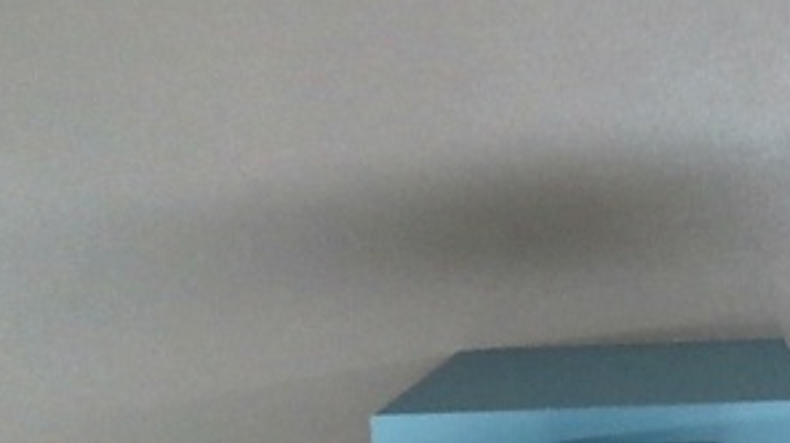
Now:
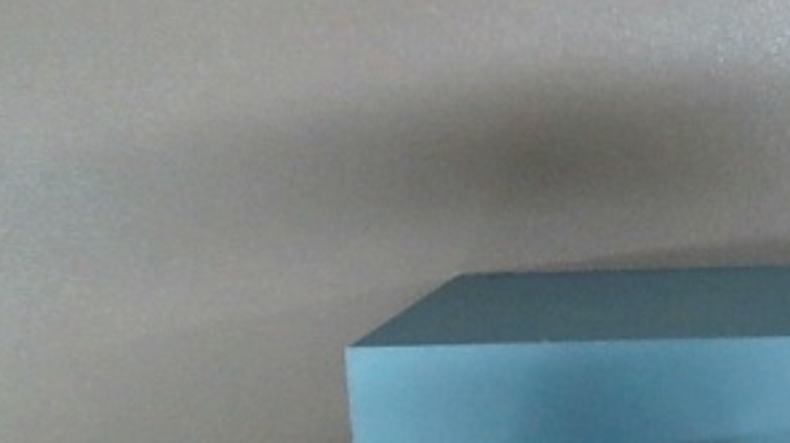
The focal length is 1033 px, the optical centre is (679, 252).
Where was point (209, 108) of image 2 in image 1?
[228, 191]
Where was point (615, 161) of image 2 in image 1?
[603, 242]
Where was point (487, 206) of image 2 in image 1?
[484, 283]
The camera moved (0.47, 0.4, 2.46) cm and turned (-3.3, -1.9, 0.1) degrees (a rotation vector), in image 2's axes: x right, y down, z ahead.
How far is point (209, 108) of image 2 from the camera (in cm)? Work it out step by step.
In image 1: (228, 191)
Lens distortion: small
With the camera's turn undone = (228, 191) rotated by (3.3, 1.9, -0.1) degrees = (266, 133)
Parallax in x = 266 - 209 = 57 px
Pixels from centre = 266 - 679 = -413 px
Depth = (focal length * move right - pixels from centre * move ahead) / parallax = (1033 * 0.47 - (-413) * 2.46) / 57 = (485.51 - (-1015.98)) / 57 = 1501.49 / 57 = 26.3 cm
